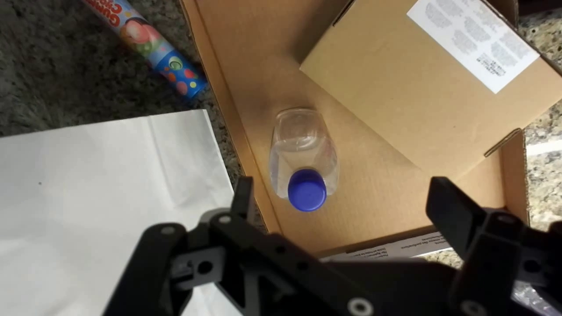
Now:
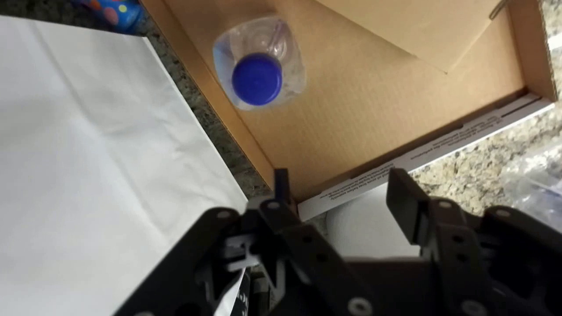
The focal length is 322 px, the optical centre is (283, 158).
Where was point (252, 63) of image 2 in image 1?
[305, 183]
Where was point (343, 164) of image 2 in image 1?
[342, 239]
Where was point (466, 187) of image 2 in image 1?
hidden
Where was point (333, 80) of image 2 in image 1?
[349, 169]
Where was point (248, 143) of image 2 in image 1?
[265, 206]
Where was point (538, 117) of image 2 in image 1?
hidden
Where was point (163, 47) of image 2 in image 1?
[213, 114]
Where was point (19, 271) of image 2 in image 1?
out of view
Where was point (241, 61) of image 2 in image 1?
[298, 176]
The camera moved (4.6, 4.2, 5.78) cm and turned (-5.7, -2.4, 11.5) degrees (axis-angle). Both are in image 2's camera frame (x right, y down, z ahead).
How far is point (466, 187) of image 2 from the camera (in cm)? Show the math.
In image 1: hidden, so can't triangulate
Depth by eye ≈ 44.5 cm
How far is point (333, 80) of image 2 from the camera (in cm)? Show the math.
In image 1: (349, 169)
Lens distortion: small
Without the rotation = (349, 169) rotated by (5.7, 2.4, -11.5) degrees = (361, 122)
Shift in y = 122 - 80 = 42 px
Pixels from centre = 122 - 158 = -36 px
Depth = (focal length · move down - pixels from centre · move ahead) / shift = (322 · 4.2 - (-36) · 5.78) / 42 = (1352.4 - (-208.08)) / 42 = 1560.48 / 42 = 37.2 cm
